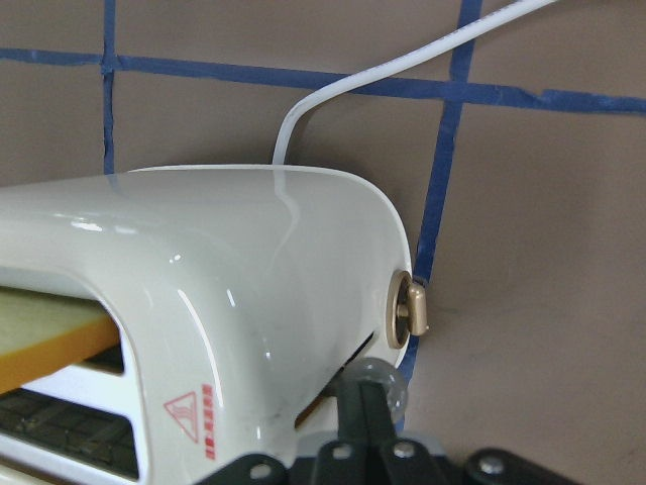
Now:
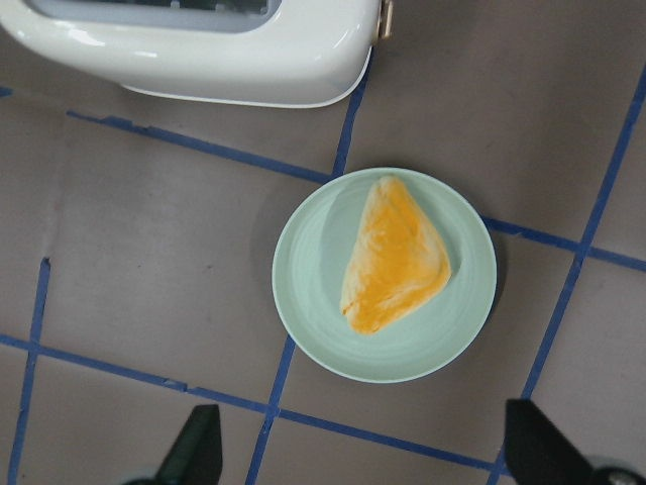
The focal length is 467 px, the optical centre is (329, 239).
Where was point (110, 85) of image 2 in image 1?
hidden
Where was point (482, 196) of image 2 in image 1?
out of view
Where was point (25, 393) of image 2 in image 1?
out of view
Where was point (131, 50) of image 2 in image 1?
out of view
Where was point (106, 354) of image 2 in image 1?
out of view
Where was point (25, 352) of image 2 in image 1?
out of view
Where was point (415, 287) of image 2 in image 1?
out of view
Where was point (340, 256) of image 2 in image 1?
out of view
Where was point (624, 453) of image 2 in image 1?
out of view
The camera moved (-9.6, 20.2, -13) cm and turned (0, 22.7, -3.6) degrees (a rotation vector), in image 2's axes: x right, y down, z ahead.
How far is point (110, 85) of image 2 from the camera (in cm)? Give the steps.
Match in image 1: hidden, so can't triangulate
Depth ≈ 41.2 cm
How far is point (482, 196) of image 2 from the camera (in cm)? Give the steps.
Match in image 1: out of view, so can't triangulate
Depth ≈ 42.0 cm
